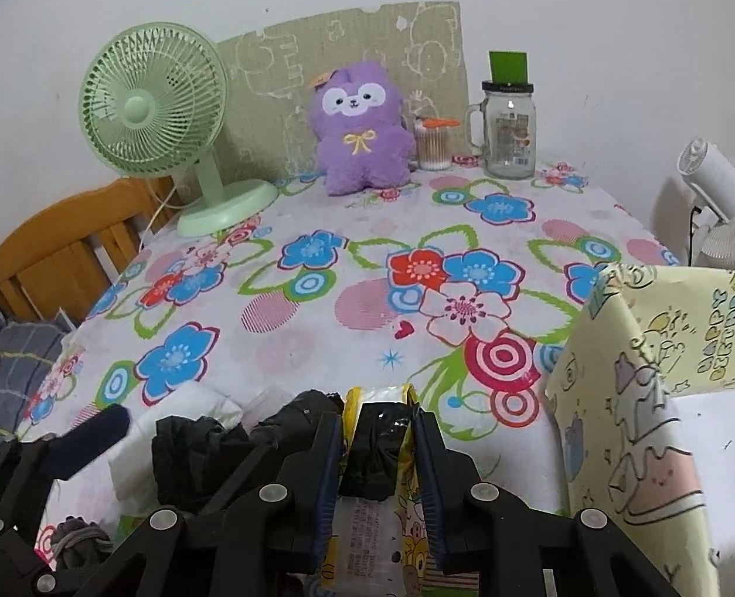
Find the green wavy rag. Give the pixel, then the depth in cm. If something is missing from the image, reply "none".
none

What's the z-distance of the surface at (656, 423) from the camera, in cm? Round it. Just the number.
7

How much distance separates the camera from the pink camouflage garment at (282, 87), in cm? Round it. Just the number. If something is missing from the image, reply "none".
none

